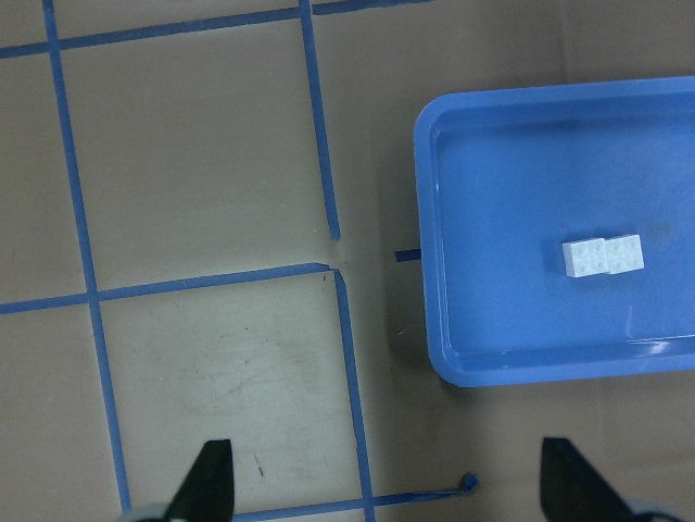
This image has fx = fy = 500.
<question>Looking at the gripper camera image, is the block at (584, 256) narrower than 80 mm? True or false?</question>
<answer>True</answer>
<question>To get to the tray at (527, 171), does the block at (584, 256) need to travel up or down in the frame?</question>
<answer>Up</answer>
